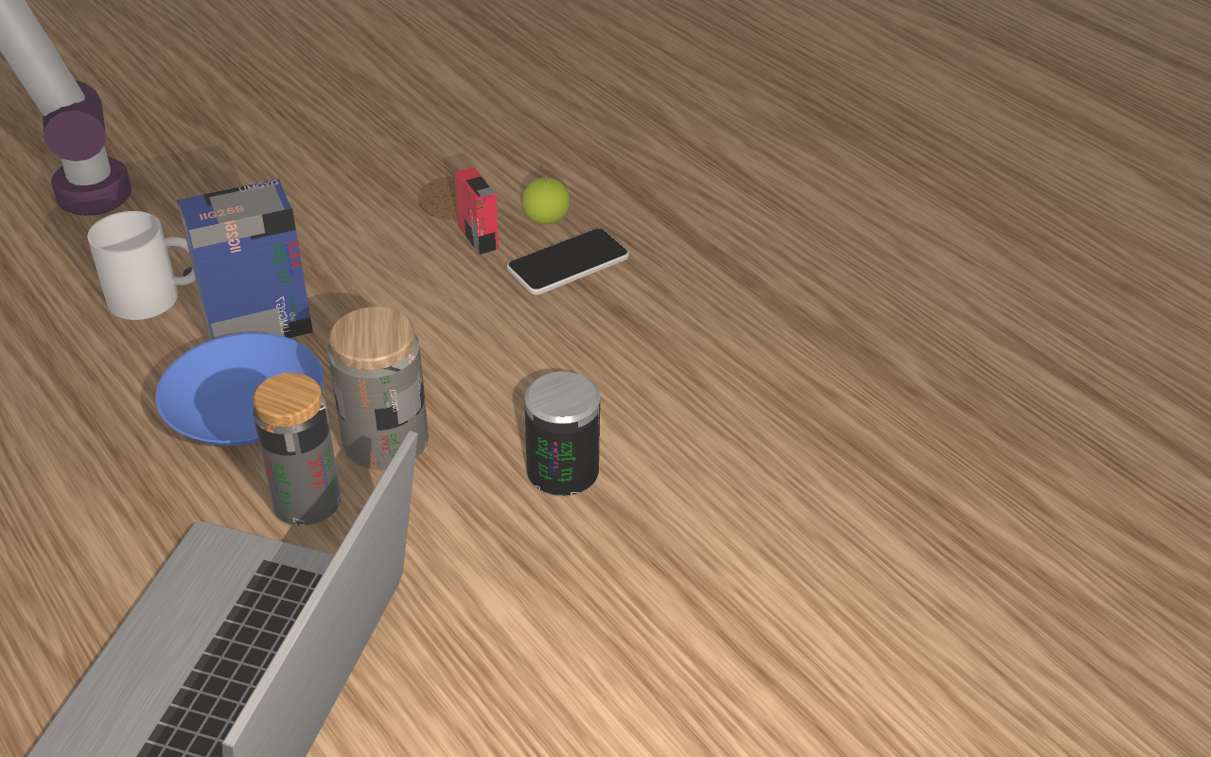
The box near 247,260 or the jar near 296,448: which one is nearer the camera?
the jar
Let me know the depth of the laptop near 234,634.
approximately 4.0 feet
Estimate the distance from the camera to the spot at 204,398.
approximately 4.8 feet
Is the can near 562,432 more remote from the camera than the spot at 760,45? (Y/N)
N
camera to the spot at 399,523 distance pls
approximately 3.9 feet
Checking: how far is the spot at 184,708 from my camera right now?
approximately 3.8 feet
The spot at 307,206 vs the spot at 815,436: is the first one farther from the camera? (Y/N)
Y
